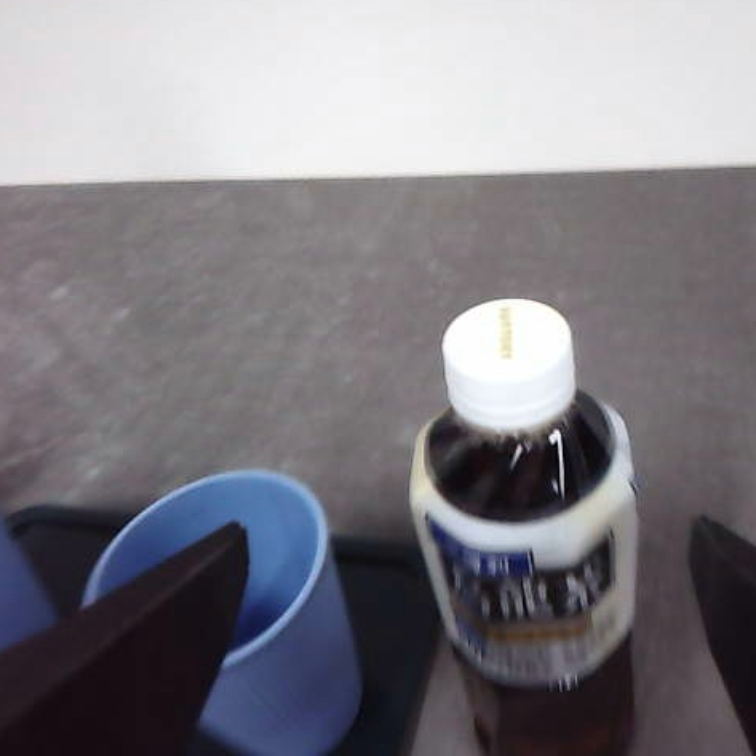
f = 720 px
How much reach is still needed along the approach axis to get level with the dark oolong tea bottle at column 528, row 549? Estimated 4.1 centimetres.
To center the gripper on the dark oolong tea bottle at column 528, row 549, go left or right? I'd say right.
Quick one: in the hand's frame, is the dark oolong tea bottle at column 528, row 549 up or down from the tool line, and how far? Go 3.0 centimetres down.
